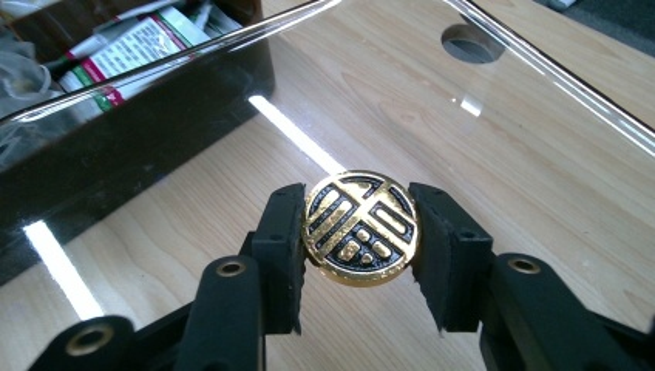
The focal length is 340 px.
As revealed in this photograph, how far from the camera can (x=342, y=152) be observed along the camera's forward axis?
0.729 feet

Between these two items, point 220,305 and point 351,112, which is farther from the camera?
point 351,112

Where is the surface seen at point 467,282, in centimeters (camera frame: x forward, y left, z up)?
(7.4, -3.1, -2.1)

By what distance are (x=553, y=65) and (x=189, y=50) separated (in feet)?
0.867

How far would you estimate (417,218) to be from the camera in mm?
91

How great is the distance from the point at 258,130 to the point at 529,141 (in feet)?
0.602

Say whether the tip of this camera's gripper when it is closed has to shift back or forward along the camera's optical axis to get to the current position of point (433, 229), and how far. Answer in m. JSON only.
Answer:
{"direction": "back", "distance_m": 0.029}

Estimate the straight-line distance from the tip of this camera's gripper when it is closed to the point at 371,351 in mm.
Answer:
94

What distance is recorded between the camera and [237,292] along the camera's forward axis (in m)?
0.061

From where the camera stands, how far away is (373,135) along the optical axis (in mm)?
229

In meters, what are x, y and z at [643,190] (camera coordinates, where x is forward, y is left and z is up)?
(0.207, -0.196, -0.004)

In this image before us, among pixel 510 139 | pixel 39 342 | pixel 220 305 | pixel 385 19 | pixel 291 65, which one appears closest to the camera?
pixel 220 305

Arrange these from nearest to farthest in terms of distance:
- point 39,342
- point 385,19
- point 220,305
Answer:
1. point 220,305
2. point 39,342
3. point 385,19

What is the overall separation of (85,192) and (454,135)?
0.742 ft

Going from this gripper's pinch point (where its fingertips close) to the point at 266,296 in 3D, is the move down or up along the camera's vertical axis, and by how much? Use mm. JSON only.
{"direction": "down", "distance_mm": 17}

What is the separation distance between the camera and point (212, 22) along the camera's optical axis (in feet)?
0.734

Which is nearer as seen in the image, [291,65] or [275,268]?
[275,268]

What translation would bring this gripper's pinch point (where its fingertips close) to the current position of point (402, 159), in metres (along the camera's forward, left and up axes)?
(0.107, -0.040, 0.023)

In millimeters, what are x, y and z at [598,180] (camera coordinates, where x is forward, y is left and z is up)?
(210, -172, 3)

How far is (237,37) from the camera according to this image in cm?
19.4

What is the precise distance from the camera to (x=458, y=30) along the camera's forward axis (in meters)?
0.281

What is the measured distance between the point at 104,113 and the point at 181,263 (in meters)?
0.087

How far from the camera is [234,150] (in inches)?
8.81

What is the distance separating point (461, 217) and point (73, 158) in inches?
7.03

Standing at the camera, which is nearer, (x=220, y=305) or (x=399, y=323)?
(x=220, y=305)

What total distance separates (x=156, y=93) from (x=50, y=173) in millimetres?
63

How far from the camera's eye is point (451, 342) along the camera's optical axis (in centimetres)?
16.8
